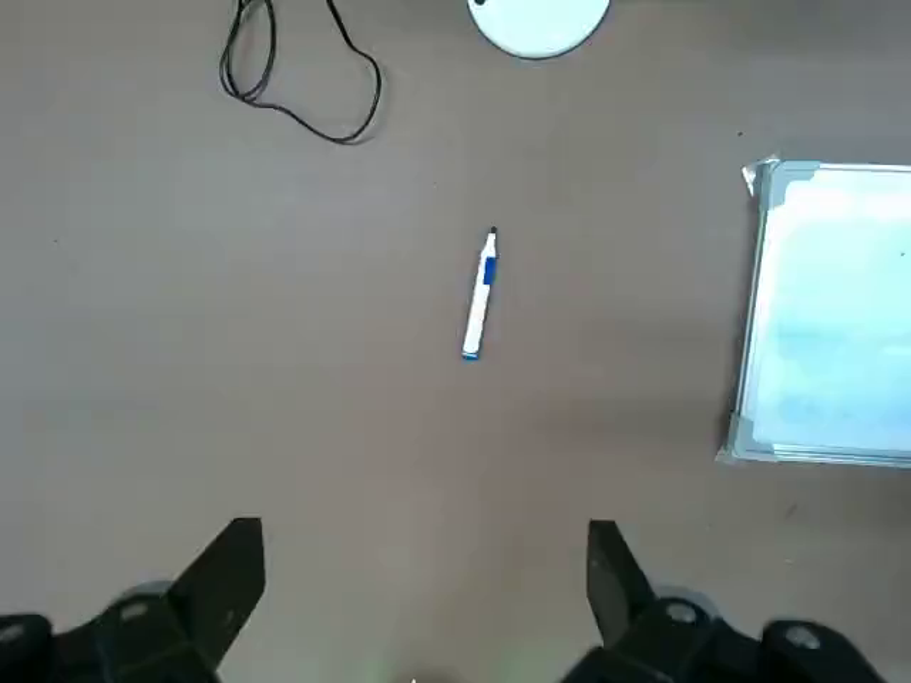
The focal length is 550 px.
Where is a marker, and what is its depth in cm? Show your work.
Position in the image: (488, 255)
Edge pixels: (469, 358), (494, 228)
Apparent span = sqrt((494 - 469)**2 + (358 - 228)**2) = 132 px
Real span ~ 13.4 cm
Depth = focal length * real span / apparent span = 550 * 13.4 / 132 = 55.8 cm
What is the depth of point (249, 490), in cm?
61.9
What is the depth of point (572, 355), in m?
0.57
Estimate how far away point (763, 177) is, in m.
0.53
